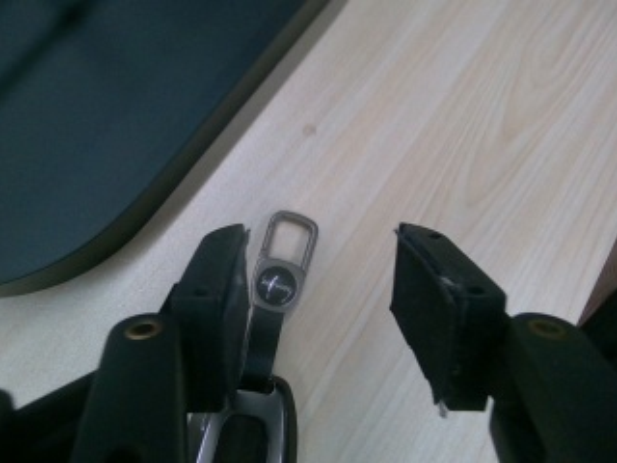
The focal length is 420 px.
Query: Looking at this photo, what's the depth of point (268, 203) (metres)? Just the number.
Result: 0.181
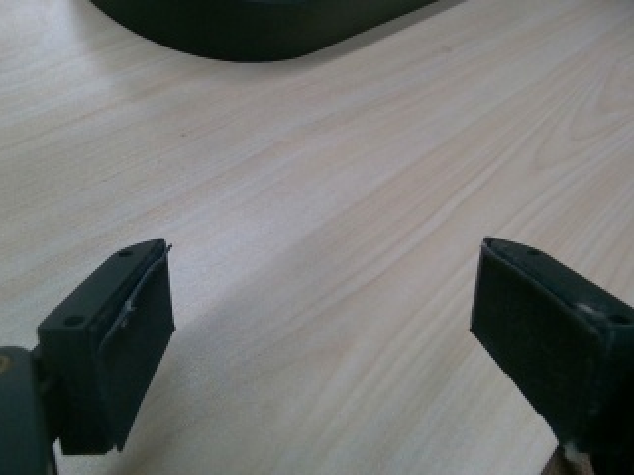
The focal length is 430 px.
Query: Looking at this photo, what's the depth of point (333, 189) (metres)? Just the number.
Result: 0.172
